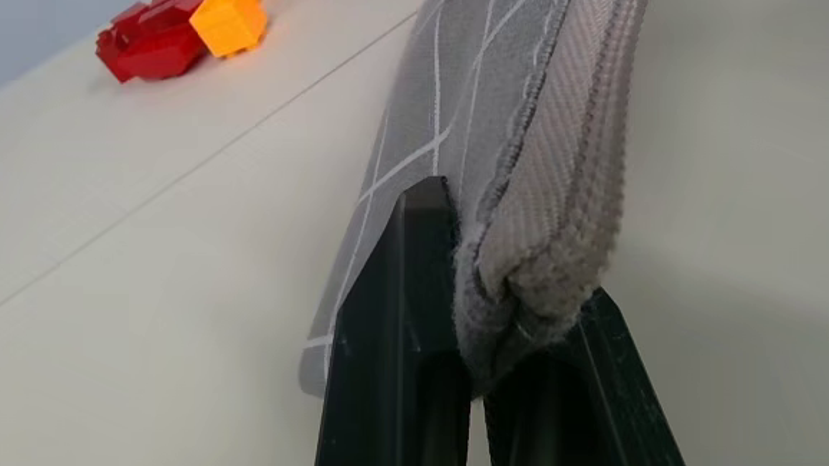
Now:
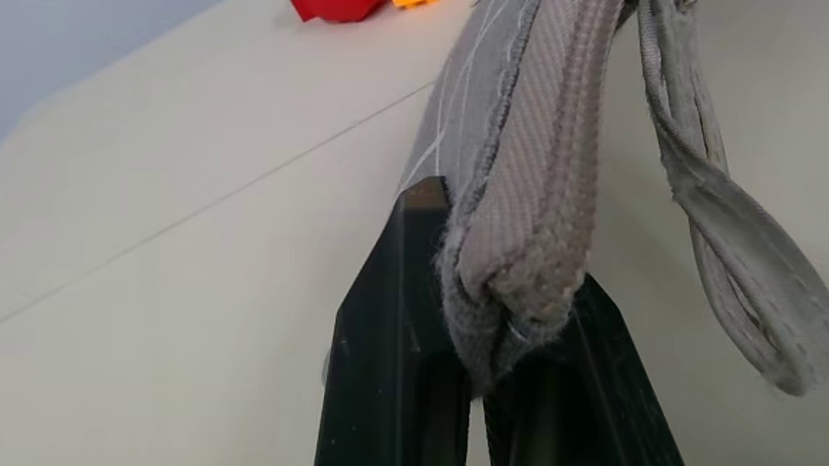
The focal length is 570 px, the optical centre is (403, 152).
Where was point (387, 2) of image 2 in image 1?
[206, 54]
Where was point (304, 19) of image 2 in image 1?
[121, 80]
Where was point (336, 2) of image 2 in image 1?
[152, 58]
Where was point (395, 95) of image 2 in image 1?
[222, 143]
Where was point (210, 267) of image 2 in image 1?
[27, 357]
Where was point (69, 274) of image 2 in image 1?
out of view
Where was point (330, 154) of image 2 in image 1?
[158, 212]
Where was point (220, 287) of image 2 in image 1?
[40, 377]
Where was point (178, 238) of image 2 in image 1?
out of view
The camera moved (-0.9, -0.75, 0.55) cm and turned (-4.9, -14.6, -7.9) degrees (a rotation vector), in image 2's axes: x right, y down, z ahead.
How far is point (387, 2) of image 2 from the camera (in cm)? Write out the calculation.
Match in image 1: (206, 54)
Lens distortion: small
Without the rotation = (206, 54) rotated by (4.9, 14.6, 7.9) degrees = (374, -7)
Shift in x = 374 - 387 = -13 px
Pixels from centre = 374 - 403 = -29 px
Depth = (focal length × move right - pixels from centre × move ahead) / shift = (570 × (-0.9) - (-29) × 0.55) / (-13) = (-513 - (-15.95)) / (-13) = -497.05 / (-13) = 38.2 cm
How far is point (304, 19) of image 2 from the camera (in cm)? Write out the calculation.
Match in image 1: (121, 80)
Lens distortion: small
Without the rotation = (121, 80) rotated by (4.9, 14.6, 7.9) degrees = (296, 12)
Shift in x = 296 - 304 = -8 px, too small to triangulate
Estimated depth ≈ 43.0 cm
